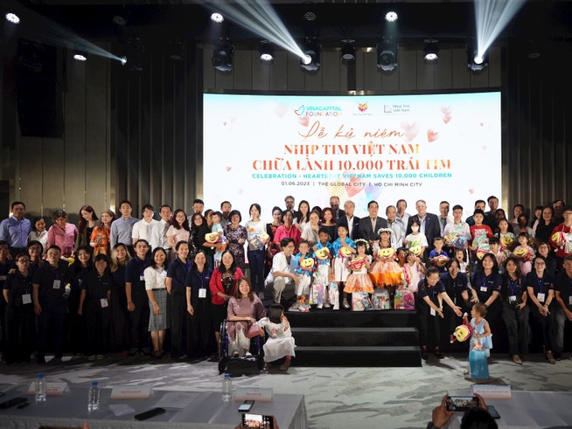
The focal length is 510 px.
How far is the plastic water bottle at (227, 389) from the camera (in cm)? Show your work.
Edge pixels: (227, 373), (226, 401)
Physical size across the view ≈ 14.9 cm
Size in the image = √((227 − 226)² + (401 − 373)²) = 28 px
Distance from the camera = focal length × physical size / size in the image = 510 × 14.9 / 28 = 271.4 cm
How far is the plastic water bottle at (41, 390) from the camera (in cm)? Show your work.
Edge pixels: (40, 374), (40, 401)
Physical size across the view ≈ 14.4 cm
Size in the image = 401 − 374 = 27 px
Distance from the camera = focal length × physical size / size in the image = 510 × 14.4 / 27 = 272.0 cm
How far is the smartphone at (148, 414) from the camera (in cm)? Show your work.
Edge pixels: (134, 419), (165, 408)
Physical size across the view ≈ 15.3 cm
Size in the image = √((165 − 134)² + (419 − 408)²) = 33 px
Distance from the camera = focal length × physical size / size in the image = 510 × 15.3 / 33 = 236.5 cm
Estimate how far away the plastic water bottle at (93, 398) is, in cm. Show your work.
Edge pixels: (94, 381), (93, 411)
Physical size across the view ≈ 15.5 cm
Size in the image = √((94 − 93)² + (411 − 381)²) = 30 px
Distance from the camera = focal length × physical size / size in the image = 510 × 15.5 / 30 = 263.5 cm
